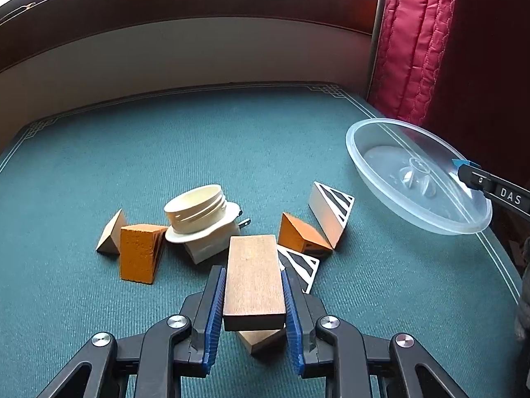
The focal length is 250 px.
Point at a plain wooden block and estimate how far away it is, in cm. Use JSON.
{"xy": [254, 283], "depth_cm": 11.4}
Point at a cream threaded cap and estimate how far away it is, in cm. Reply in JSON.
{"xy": [199, 212], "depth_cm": 18.4}
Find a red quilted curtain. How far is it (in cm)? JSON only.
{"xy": [415, 31], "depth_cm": 28.7}
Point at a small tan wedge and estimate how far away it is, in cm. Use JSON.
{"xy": [112, 233], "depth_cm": 18.5}
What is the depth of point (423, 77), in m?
0.312
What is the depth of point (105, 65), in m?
0.390
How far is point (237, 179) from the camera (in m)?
0.276
